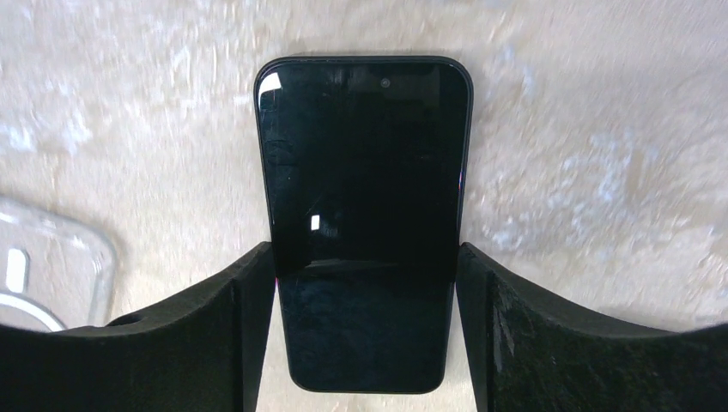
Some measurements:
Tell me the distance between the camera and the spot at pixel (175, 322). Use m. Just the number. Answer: 0.072
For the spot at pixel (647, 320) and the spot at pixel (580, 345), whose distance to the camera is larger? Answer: spot at pixel (647, 320)
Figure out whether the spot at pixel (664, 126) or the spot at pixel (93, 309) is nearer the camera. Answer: spot at pixel (664, 126)
